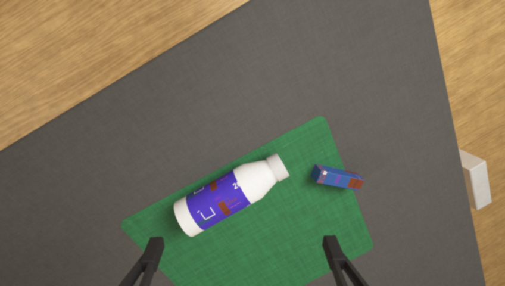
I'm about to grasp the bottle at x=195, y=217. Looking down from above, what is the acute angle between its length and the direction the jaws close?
Approximately 28 deg
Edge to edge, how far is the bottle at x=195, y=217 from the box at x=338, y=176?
Approximately 40 millimeters
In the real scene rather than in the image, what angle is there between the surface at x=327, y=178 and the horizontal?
Approximately 0 deg
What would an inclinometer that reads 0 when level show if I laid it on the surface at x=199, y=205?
Approximately 45 deg
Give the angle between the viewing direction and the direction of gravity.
Approximately 25 deg
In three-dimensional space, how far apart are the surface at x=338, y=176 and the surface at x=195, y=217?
Approximately 172 millimeters
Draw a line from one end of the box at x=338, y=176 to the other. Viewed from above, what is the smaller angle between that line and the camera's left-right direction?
Approximately 18 deg
